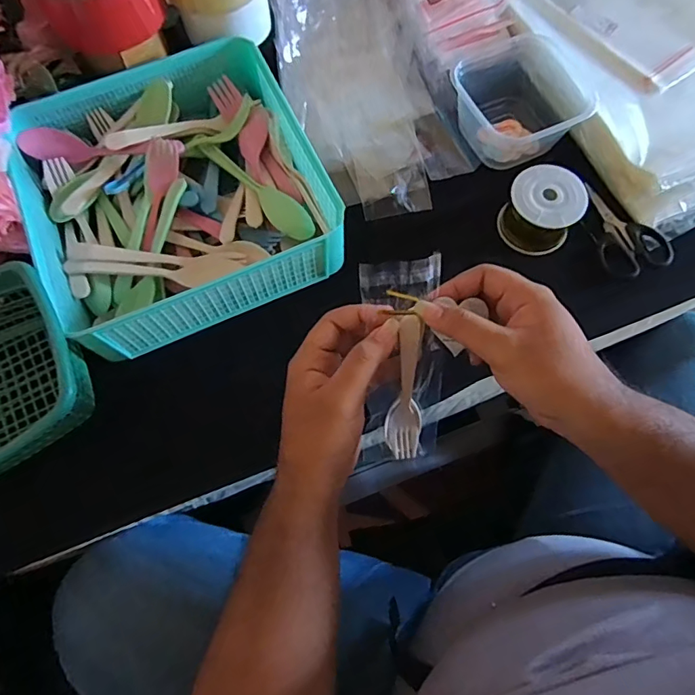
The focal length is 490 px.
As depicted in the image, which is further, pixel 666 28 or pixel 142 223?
pixel 666 28

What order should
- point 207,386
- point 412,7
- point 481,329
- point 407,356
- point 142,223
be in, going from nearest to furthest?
point 481,329 → point 407,356 → point 142,223 → point 412,7 → point 207,386

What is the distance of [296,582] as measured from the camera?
324mm

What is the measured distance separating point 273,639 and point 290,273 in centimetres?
28.0

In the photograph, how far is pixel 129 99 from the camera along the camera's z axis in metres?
0.479

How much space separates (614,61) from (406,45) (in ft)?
0.724

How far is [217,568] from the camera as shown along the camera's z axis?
0.441 m

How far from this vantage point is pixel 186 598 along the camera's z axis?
41.5 centimetres

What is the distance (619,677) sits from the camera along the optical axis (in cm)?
25.3

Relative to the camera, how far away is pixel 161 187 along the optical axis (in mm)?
445

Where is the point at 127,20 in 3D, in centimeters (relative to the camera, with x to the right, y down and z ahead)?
(-19.3, -28.6, 42.6)

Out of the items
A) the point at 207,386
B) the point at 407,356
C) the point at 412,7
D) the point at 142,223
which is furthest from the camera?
the point at 207,386

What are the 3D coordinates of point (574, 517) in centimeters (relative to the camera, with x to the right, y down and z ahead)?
(22.1, 16.5, 47.3)

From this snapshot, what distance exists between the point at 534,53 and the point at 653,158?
6.89 inches

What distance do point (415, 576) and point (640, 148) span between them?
484 millimetres

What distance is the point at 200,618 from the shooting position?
0.417 metres

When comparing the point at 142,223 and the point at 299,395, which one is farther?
the point at 142,223

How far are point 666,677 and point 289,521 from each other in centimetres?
22.1

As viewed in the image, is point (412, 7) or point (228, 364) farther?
point (228, 364)

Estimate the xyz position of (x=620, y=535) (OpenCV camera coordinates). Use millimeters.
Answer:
(250, 172, 446)

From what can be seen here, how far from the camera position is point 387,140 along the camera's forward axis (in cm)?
51.9

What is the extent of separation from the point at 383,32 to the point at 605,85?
24.2 centimetres

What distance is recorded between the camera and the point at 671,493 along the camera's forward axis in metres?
0.309
